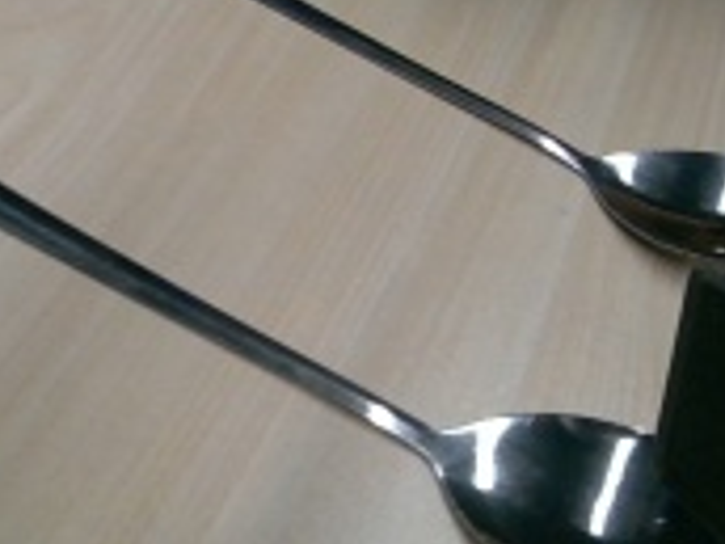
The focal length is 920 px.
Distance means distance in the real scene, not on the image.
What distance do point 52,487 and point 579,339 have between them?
0.384 ft

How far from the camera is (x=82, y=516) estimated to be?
0.490ft

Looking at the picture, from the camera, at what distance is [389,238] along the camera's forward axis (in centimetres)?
20.8

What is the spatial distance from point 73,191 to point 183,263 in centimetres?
2.8

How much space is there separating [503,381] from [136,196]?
0.279ft

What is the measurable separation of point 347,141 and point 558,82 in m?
0.072

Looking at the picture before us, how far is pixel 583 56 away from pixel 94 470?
0.607 feet

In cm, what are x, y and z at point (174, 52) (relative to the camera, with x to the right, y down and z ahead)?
(-4.6, -5.4, 21.8)

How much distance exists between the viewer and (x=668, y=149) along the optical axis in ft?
0.852

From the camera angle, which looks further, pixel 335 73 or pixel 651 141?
pixel 651 141

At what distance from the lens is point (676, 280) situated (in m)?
0.232

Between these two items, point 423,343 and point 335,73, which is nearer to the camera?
point 423,343

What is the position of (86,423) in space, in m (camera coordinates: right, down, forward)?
(-0.049, 0.027, 0.158)

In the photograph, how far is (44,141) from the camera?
0.189 meters

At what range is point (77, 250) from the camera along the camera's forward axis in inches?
6.98

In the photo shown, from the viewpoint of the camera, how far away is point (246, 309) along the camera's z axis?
184 millimetres

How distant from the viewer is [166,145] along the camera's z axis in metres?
0.201

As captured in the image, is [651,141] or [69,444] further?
[651,141]

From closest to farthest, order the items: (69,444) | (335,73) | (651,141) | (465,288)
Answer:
(69,444)
(465,288)
(335,73)
(651,141)

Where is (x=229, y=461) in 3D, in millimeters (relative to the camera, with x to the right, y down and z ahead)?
(-24, 34, 165)

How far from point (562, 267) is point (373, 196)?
0.151 ft

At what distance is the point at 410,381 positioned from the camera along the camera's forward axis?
0.189 metres

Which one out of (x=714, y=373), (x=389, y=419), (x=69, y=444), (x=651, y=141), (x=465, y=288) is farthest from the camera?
(x=651, y=141)
